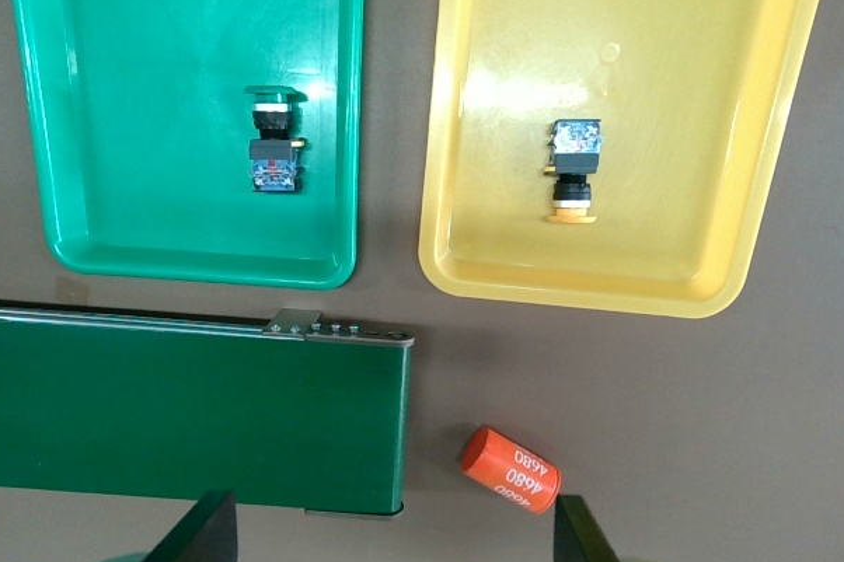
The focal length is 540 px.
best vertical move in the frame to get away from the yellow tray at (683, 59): down
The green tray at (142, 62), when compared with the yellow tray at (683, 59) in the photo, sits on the left.
